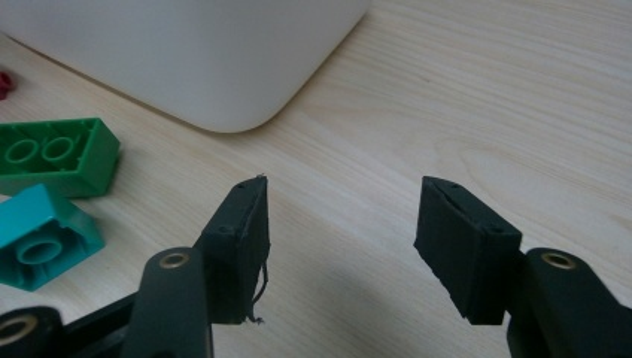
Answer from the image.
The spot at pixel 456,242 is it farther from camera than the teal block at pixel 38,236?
No.
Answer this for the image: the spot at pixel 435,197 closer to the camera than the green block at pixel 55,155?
Yes.
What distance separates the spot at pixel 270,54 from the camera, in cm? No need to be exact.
Roughly 14cm.
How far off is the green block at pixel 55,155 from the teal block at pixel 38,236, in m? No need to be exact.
Roughly 0.05m.
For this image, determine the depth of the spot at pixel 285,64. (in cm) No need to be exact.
Roughly 15cm.
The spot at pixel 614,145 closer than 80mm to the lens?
No.
